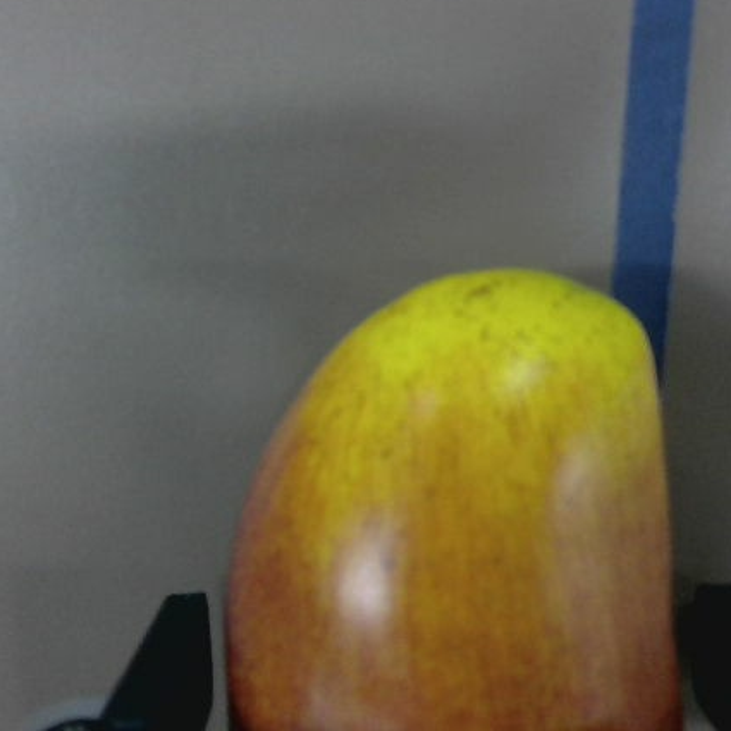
what is distance of the mango @ (x=458, y=508) to the camera
(a) 0.107 m
(b) 0.072 m
(c) 0.158 m
(d) 0.235 m
(a) 0.107 m
